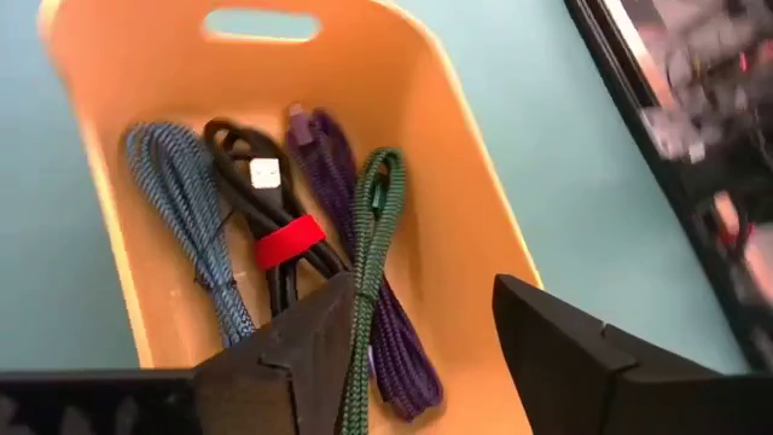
<question>Going by the picture from the wrist, should the gripper shift up or shift down to point at the bin located at [465, 169]? Answer in a sentence.</question>
<answer>I'd say up.</answer>
<question>Does the end effector have to travel left to line up with the red-and-black located at [277, 239]?</question>
<answer>Yes</answer>
<question>Along the gripper's pointing direction, would the bin located at [465, 169] lie beyond a 6 cm advance?</question>
<answer>Yes</answer>
<question>how far in front of the tool tip is the red-and-black located at [277, 239], along the approach
Tell me briefly.</question>
<answer>Approximately 7 cm.</answer>
